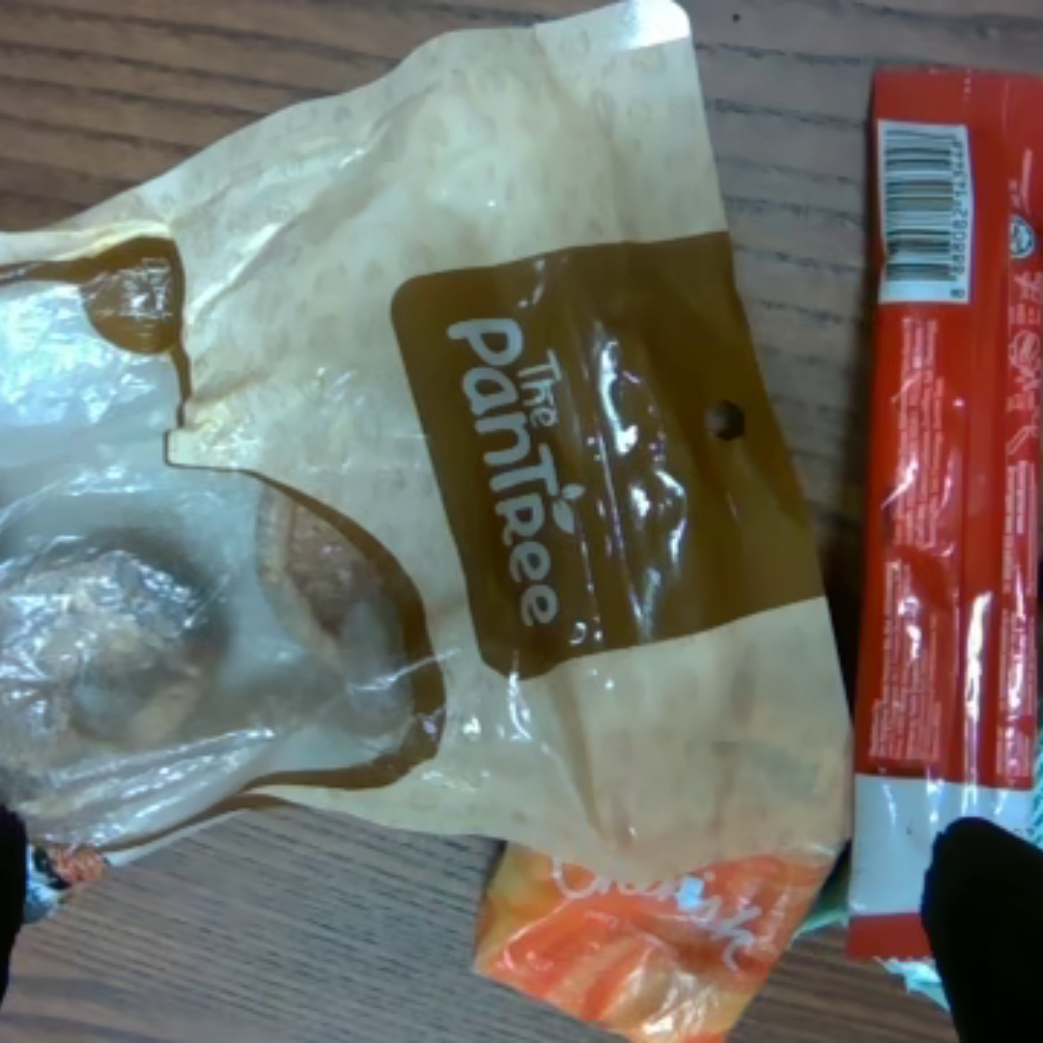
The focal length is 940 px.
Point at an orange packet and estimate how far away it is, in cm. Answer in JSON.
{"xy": [647, 957], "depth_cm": 18.0}
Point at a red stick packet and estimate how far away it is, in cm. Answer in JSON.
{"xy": [969, 126], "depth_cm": 16.2}
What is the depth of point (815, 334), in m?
0.175
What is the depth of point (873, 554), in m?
0.165
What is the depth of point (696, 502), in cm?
16.2
